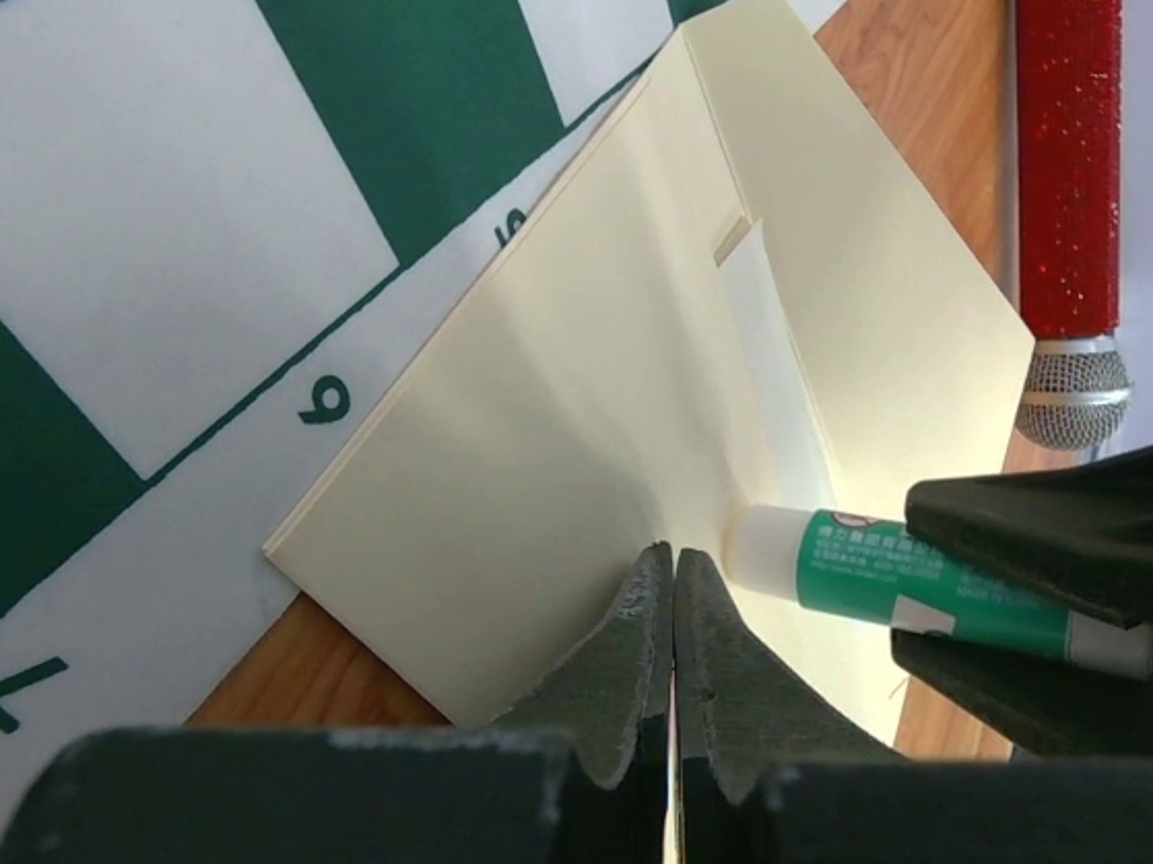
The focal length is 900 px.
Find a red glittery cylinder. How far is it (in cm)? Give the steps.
Pixel: (1063, 126)
Edges: (1019, 148), (1118, 148)
Size in the image = 1118 - 1019 = 99 px
Real size: about 3.8 cm
Depth = focal length * real size / size in the image = 900 * 3.8 / 99 = 34.5 cm
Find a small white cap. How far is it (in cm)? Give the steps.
Pixel: (766, 535)
Edges: (759, 591), (773, 507)
Size in the image = sqrt((773 - 759)^2 + (591 - 507)^2) = 85 px
Real size: about 1.6 cm
Depth = focal length * real size / size in the image = 900 * 1.6 / 85 = 16.9 cm
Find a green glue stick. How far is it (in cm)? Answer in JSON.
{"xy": [828, 559], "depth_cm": 16.1}
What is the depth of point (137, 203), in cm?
7.8
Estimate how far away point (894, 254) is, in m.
0.20
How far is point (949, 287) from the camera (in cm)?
20.5
